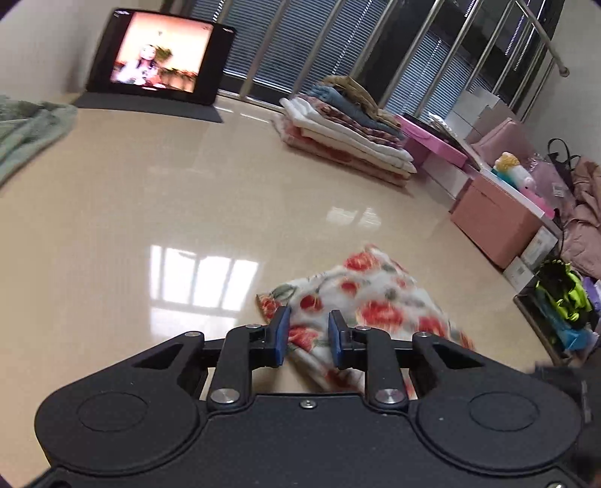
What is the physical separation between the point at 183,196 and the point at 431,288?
271mm

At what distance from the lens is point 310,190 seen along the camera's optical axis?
0.35 m

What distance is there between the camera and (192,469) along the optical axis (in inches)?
1.42

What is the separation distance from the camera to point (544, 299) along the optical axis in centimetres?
38.4

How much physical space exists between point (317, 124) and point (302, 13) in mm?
428

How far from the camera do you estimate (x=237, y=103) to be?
1.992ft

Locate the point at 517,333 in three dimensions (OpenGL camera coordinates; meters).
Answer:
(0.293, -0.121, -0.298)

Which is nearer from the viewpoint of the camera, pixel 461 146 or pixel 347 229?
pixel 347 229

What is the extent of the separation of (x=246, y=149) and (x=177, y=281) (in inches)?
10.74

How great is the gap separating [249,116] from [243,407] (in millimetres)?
596

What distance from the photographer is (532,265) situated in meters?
0.41

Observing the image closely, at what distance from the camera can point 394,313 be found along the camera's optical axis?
163 mm

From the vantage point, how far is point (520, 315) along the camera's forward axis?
34.8 cm

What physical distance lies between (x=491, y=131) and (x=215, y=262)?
79.0 cm

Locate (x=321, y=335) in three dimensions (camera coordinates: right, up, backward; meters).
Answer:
(0.007, -0.047, -0.143)

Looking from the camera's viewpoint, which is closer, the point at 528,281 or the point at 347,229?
the point at 347,229

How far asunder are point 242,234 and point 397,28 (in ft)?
2.77

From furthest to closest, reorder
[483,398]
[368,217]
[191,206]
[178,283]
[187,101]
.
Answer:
[187,101]
[368,217]
[191,206]
[178,283]
[483,398]

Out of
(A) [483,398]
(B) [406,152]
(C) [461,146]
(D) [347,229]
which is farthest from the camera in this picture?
(C) [461,146]

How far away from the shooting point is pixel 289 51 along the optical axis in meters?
0.62

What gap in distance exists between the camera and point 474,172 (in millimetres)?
612

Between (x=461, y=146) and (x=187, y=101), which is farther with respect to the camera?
(x=461, y=146)

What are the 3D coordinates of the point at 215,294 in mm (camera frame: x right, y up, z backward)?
(-58, -30, -167)
